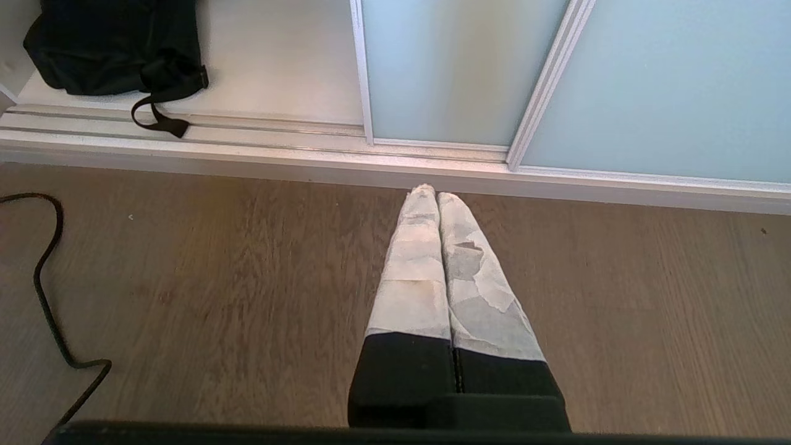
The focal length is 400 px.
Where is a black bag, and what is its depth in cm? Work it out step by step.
Location: (111, 47)
Endpoints: (38, 68), (204, 68)
Size in the image = 204 − 38 = 166 px
True size ≈ 31.7 cm
Depth = focal length × true size / size in the image = 400 × 31.7 / 166 = 76.4 cm
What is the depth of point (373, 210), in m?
0.83
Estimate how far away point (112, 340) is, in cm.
70.0
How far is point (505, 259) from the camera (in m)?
0.79
